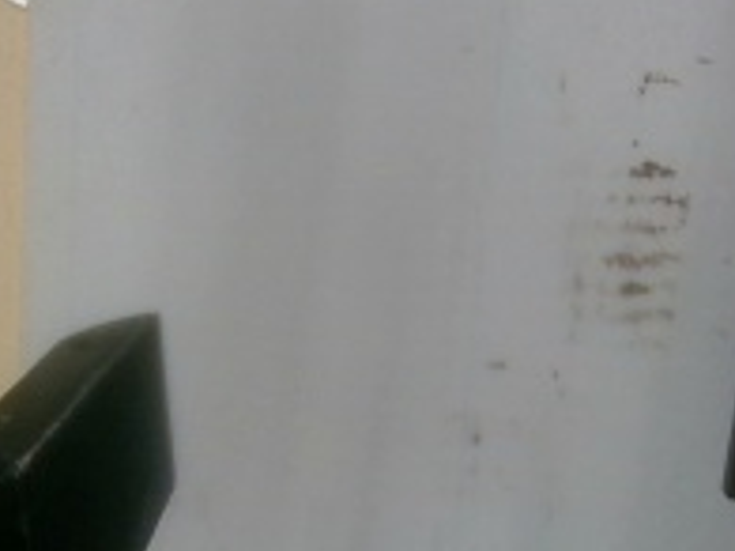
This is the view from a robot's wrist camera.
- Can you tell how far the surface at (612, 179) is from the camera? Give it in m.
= 0.317
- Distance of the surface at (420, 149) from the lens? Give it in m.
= 0.331
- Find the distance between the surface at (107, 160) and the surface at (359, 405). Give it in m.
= 0.153
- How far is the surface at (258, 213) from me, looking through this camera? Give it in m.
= 0.346
